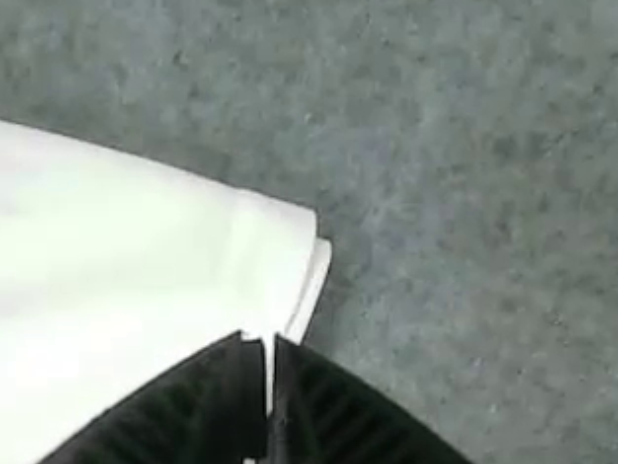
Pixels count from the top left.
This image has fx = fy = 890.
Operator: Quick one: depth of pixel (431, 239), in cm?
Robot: 22.6 centimeters.
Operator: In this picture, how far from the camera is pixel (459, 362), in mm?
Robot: The depth is 231 millimeters.
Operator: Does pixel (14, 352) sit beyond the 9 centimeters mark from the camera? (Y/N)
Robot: Y.
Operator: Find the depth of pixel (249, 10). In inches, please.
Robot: It's 8.3 inches away.
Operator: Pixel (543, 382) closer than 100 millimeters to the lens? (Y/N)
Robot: N.
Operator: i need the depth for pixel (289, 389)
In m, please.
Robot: I'd estimate 0.121 meters.
